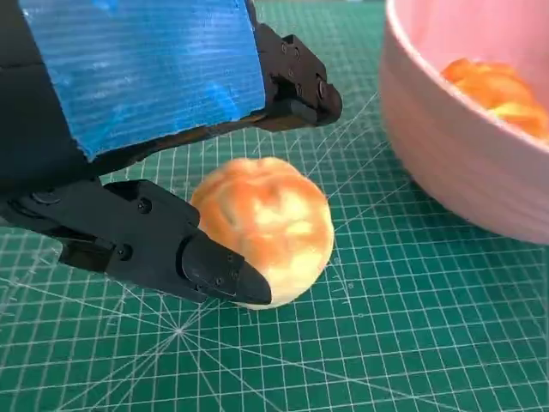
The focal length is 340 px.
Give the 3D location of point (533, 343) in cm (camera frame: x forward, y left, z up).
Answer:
(17.2, -13.4, -7.0)

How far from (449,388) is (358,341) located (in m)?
0.05

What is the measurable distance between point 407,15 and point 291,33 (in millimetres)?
173

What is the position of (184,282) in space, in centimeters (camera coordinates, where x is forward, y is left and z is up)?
(9.2, 2.4, -2.1)

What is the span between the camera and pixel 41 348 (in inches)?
6.07

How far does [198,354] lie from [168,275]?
8.7 cm

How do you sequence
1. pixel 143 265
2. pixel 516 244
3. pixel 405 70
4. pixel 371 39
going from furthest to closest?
pixel 371 39 → pixel 516 244 → pixel 405 70 → pixel 143 265

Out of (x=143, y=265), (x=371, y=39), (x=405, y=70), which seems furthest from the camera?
(x=371, y=39)

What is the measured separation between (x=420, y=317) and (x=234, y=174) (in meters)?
0.12

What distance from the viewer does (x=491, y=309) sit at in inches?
7.14

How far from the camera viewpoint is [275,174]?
0.529 ft

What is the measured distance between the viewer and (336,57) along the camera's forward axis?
314mm

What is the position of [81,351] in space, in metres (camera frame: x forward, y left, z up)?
(0.155, 0.089, -0.067)

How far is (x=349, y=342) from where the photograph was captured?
0.17m

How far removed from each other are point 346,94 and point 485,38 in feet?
0.34

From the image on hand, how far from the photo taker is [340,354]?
163 millimetres

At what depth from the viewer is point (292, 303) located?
6.92 inches

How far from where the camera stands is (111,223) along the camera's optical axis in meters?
0.08

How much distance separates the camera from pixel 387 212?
214mm

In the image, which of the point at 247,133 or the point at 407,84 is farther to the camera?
the point at 247,133

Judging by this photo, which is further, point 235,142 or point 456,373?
point 235,142

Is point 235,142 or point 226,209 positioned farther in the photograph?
point 235,142
